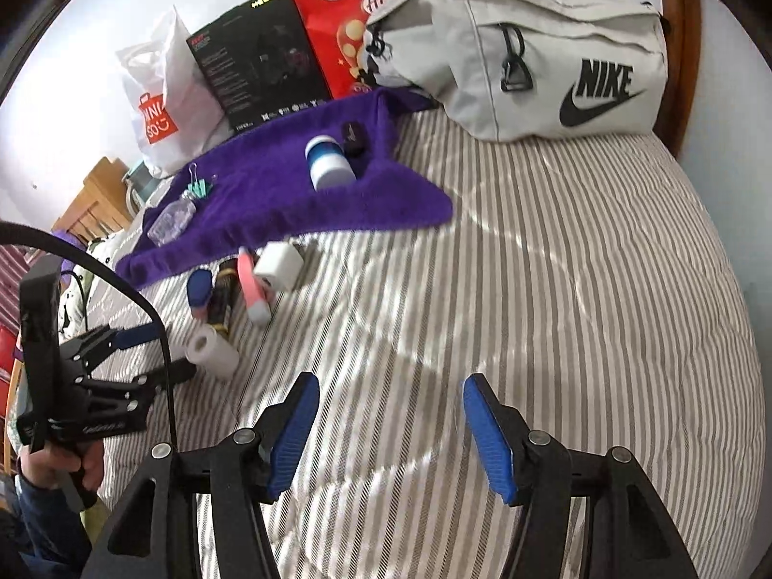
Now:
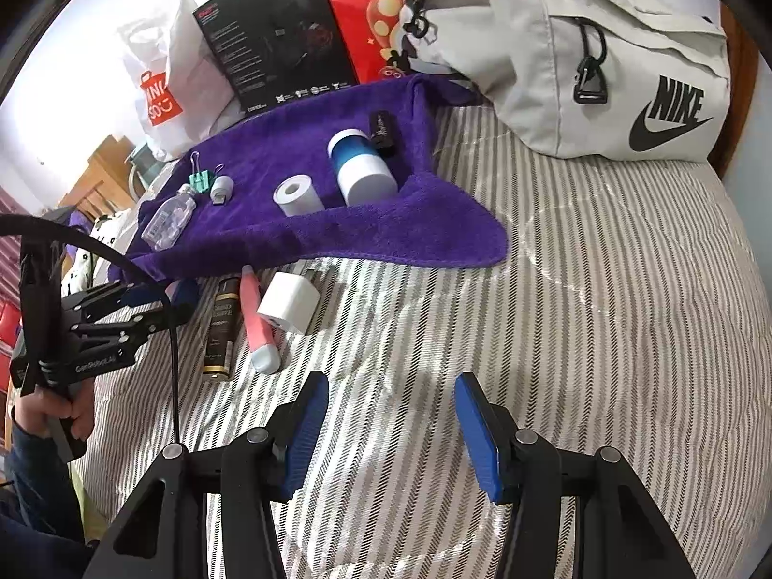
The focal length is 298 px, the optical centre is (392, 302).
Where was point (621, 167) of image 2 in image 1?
[559, 144]
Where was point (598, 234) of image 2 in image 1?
[533, 195]
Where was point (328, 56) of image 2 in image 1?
[305, 77]
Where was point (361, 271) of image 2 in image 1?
[336, 239]
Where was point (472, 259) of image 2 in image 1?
[424, 221]
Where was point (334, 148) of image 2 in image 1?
[309, 152]
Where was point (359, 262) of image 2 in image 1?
[334, 233]
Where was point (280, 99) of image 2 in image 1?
[265, 117]
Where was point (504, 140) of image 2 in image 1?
[455, 134]
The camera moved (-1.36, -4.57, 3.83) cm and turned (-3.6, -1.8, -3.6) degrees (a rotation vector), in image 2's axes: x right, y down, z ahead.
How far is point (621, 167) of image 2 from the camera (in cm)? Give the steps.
In image 1: (559, 144)
Lens distortion: too large to triangulate
Depth by eye ≈ 18.7 cm
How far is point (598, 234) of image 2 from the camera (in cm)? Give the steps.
In image 1: (533, 195)
Lens distortion: too large to triangulate
Depth by eye ≈ 16.4 cm
